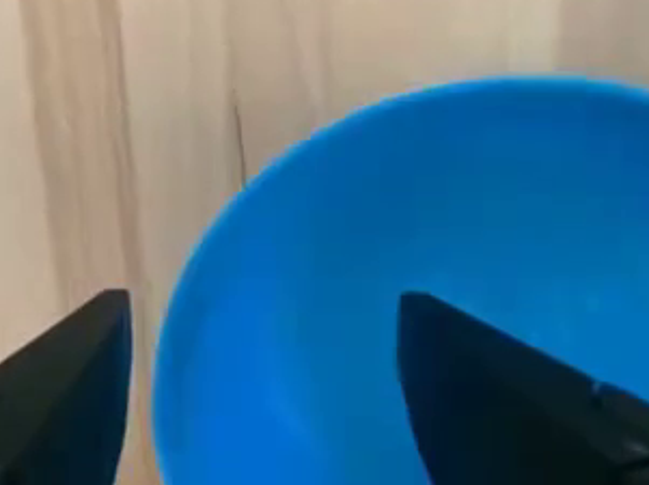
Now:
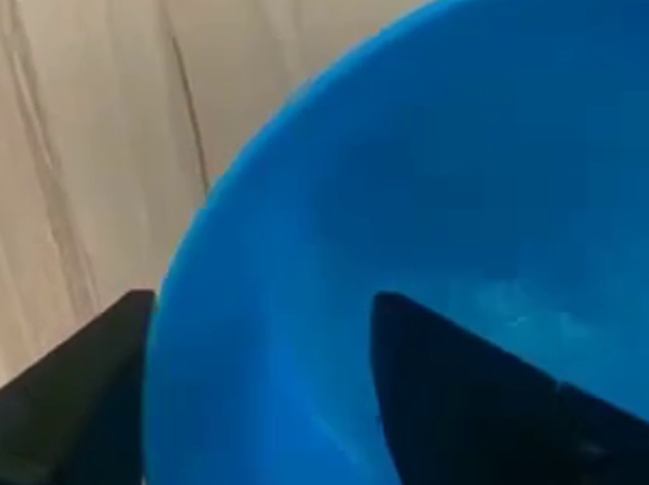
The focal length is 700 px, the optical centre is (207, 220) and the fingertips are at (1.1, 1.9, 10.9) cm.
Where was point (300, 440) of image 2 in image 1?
[277, 420]
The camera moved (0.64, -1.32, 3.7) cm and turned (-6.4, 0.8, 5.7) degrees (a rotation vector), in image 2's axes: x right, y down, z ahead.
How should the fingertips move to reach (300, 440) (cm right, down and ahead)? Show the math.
Match in image 1: (277, 420)
Lens distortion: small
With the camera's turn undone = (277, 420) rotated by (6.4, -0.8, -5.7) degrees = (281, 330)
Parallax in y = 330 − 440 = -110 px
Pixels from centre = 330 − 220 = 110 px
Depth = (focal length × move down − pixels from centre × move ahead) / parallax = (700 × (-1.32) − 110 × 3.7) / (-110) = (-924 − 407) / (-110) = -1331 / (-110) = 12.1 cm
Right of the camera = (x − centre x) × depth / focal length = (300 − 207) × 12.1 / 700 = 1.6 cm
Down from the camera = (y − centre y) × depth / focal length = (440 − 220) × 12.1 / 700 = 3.8 cm
From the fingertips = (right, down, depth) − fingertips = (1.6, 3.8, 12.1) − (1.1, 1.9, 10.9) = (0.5, 1.9, 1.2) cm
Would the fingertips close on that exact spot? no
